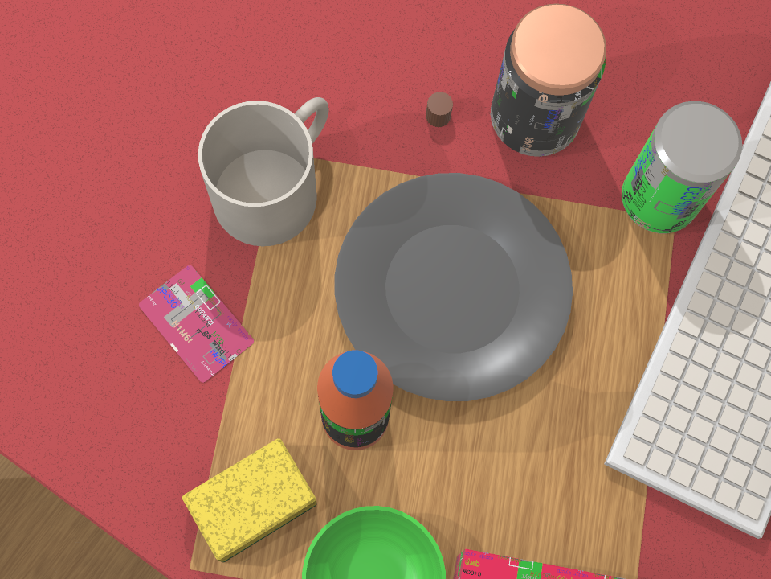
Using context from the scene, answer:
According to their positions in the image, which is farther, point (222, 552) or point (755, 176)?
point (755, 176)

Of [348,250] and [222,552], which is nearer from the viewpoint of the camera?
[222,552]

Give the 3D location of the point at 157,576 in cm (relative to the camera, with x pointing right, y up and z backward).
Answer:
(-29.4, -37.1, -151.6)

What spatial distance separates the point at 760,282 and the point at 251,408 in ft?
1.391

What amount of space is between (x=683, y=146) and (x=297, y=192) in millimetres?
291

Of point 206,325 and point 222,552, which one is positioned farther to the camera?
point 206,325

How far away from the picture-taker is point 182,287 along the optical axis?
3.143 feet

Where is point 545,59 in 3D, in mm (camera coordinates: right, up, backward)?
(121, 173, -884)

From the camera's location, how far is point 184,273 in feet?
3.154

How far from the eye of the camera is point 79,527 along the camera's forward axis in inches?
60.29

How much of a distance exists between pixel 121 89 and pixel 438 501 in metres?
0.440

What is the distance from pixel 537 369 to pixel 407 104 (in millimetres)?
258

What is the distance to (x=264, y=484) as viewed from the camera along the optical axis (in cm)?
88.2

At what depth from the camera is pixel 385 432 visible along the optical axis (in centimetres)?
92.9

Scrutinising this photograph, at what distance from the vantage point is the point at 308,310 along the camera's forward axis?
95.6cm

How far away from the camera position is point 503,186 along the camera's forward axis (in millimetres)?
973

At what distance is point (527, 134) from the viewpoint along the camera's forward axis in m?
0.958
